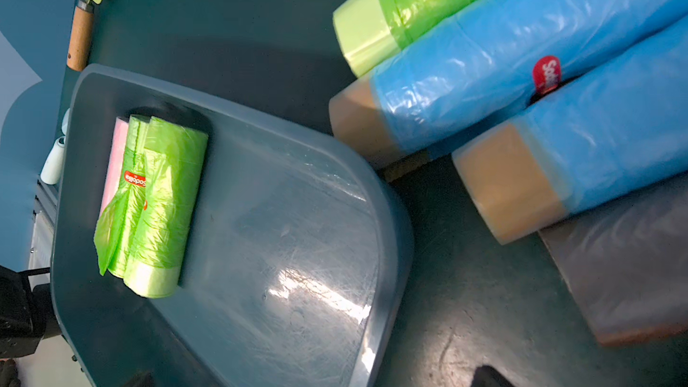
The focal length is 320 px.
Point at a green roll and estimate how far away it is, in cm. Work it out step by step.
Position in the image: (174, 144)
Edges: (145, 296), (178, 125)
Apparent size = √((178 − 145)² + (296 − 125)²) = 174 px
Actual size ≈ 14.5 cm
Distance = focal length × actual size ÷ apparent size = 320 × 14.5 ÷ 174 = 26.7 cm
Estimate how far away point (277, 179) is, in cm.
24.6
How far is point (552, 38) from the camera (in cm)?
12.1
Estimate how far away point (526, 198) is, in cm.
12.5
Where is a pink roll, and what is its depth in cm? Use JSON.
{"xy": [120, 134], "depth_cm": 32.2}
